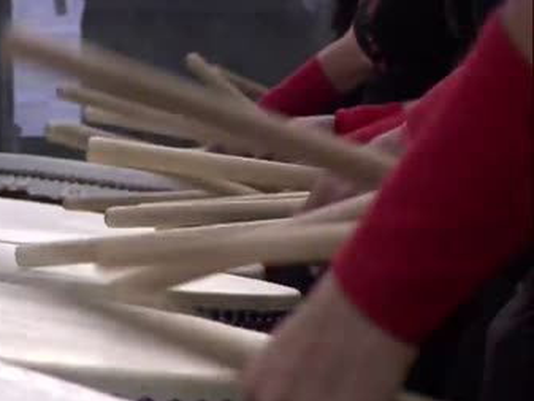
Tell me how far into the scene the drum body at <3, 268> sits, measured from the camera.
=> Approximately 222 cm.
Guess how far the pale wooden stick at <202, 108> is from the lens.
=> Close to 153 cm.
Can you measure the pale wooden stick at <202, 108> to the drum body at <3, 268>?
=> Roughly 72 cm.
